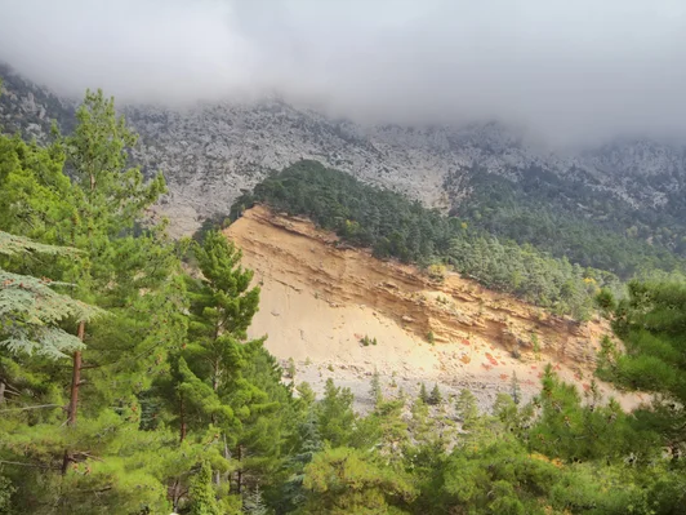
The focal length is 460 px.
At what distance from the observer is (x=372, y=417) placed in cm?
1940

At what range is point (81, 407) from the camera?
8424mm

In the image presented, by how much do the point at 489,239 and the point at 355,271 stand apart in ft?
73.1

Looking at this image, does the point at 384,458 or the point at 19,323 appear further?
the point at 384,458

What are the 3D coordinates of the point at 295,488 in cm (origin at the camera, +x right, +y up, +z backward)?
(-155, -757, -1490)

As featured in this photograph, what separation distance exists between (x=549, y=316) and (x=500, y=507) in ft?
165

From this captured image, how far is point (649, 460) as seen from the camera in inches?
207

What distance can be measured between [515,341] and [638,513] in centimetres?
5366

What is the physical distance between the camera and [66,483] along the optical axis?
7390 millimetres

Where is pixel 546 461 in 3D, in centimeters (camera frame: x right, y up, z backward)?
(524, -527, -1194)

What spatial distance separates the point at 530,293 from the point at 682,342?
56828mm

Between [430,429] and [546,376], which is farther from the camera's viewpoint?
[430,429]

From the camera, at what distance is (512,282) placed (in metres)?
57.4

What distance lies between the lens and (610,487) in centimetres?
819

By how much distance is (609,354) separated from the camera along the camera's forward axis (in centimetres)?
547

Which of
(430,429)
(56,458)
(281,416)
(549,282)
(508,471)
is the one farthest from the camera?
(549,282)

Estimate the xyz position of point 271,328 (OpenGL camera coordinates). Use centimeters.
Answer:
(-857, -848, -5415)

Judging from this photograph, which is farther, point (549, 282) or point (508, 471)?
point (549, 282)

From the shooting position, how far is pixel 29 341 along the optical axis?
4.79 m

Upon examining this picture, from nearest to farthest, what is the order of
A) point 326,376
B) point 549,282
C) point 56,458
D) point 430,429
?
1. point 56,458
2. point 430,429
3. point 326,376
4. point 549,282

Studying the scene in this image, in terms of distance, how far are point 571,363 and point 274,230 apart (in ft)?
132

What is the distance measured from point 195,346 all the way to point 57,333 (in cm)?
683

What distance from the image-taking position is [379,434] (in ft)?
61.3
